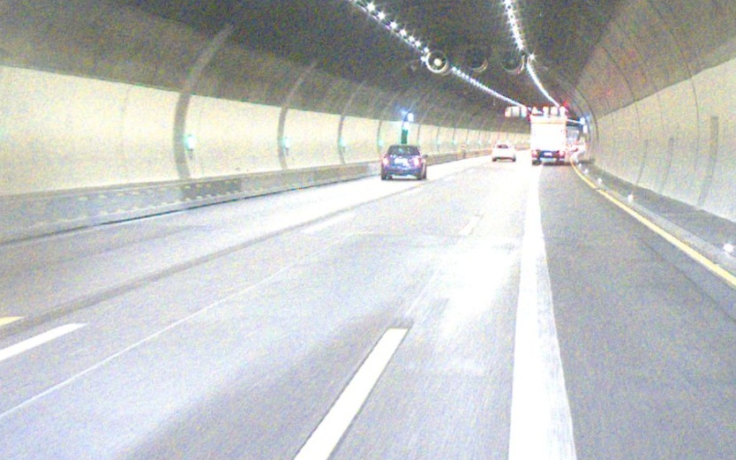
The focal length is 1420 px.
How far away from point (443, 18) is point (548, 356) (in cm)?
6849

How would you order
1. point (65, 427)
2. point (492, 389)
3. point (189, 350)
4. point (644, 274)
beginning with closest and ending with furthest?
point (65, 427), point (492, 389), point (189, 350), point (644, 274)

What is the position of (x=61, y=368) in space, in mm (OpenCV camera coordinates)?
(-2003, 860, 9861)

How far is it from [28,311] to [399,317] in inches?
127

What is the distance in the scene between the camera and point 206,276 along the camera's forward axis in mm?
16521

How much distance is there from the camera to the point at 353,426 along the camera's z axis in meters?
7.87

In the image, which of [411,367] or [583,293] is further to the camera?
[583,293]

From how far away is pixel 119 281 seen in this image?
1564 cm

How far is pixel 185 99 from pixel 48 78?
14530 millimetres

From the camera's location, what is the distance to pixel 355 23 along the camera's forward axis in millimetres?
68906

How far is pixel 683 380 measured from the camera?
923cm

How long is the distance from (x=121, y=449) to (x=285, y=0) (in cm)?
4752

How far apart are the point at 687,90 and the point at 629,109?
75.2 ft

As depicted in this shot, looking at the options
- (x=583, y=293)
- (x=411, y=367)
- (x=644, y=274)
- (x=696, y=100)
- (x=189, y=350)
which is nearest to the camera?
(x=411, y=367)

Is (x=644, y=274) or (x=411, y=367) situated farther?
(x=644, y=274)

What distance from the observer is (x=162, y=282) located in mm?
15694

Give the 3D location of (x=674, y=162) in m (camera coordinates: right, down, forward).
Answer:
(8.62, -1.79, 39.54)

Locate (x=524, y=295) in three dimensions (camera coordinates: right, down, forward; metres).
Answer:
(1.57, 0.63, 14.32)

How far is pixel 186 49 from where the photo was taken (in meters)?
49.0

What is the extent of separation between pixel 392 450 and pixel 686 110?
1223 inches

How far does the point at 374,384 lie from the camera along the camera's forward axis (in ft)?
30.0

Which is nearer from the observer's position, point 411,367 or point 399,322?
point 411,367

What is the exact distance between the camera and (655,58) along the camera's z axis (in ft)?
132
